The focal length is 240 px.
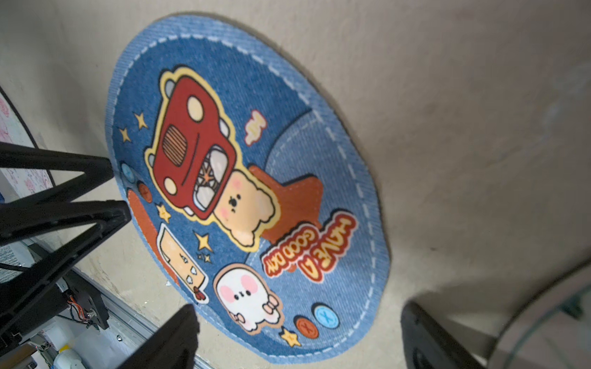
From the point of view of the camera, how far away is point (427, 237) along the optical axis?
0.080 meters

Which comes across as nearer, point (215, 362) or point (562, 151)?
point (562, 151)

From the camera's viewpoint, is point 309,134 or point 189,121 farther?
point 189,121

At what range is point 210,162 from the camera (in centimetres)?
11.6

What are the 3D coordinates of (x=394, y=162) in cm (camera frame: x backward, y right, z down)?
(-7.6, 3.2, -0.7)

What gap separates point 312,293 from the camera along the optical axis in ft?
0.382

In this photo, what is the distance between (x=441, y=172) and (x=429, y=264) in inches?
1.26

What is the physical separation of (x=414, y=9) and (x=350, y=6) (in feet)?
0.055

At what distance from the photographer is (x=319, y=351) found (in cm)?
13.1

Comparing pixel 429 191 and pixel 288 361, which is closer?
pixel 429 191

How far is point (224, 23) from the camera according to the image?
86 mm

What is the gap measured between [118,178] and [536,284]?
0.221 metres

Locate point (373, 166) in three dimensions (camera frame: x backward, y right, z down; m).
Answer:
(-0.080, 0.026, -0.006)

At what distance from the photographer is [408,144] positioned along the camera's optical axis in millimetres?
72

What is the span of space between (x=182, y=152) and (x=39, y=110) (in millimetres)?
163

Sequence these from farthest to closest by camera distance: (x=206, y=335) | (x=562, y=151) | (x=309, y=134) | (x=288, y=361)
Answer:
(x=206, y=335), (x=288, y=361), (x=309, y=134), (x=562, y=151)

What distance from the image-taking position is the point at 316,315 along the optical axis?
12.1 cm

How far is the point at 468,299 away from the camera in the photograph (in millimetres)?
80

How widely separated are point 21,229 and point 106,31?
0.099 meters

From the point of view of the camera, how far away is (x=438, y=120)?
2.60 inches

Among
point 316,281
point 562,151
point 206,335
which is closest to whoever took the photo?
point 562,151

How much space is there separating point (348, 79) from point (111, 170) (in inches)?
6.87

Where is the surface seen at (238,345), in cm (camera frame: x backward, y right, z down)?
(-17.8, -4.2, 11.2)
